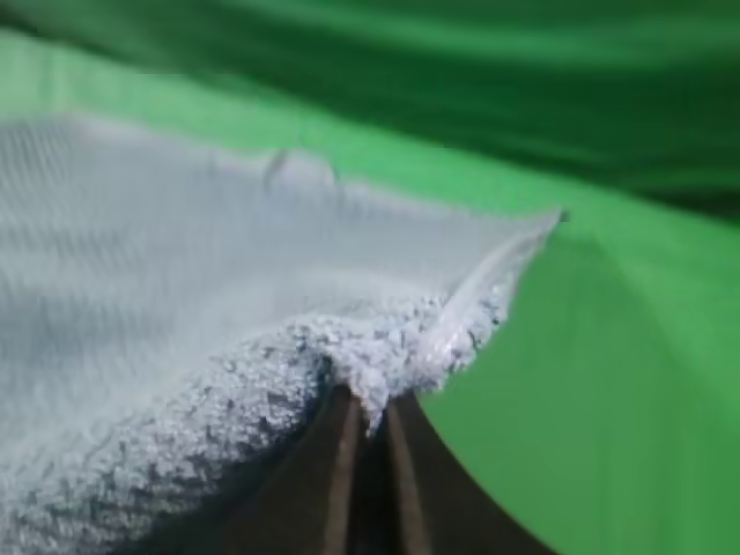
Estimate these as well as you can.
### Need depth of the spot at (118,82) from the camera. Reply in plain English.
It's about 59.6 cm away.

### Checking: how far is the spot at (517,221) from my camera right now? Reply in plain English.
52.7 cm from the camera.

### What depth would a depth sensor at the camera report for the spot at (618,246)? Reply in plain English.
Close to 51.5 cm.

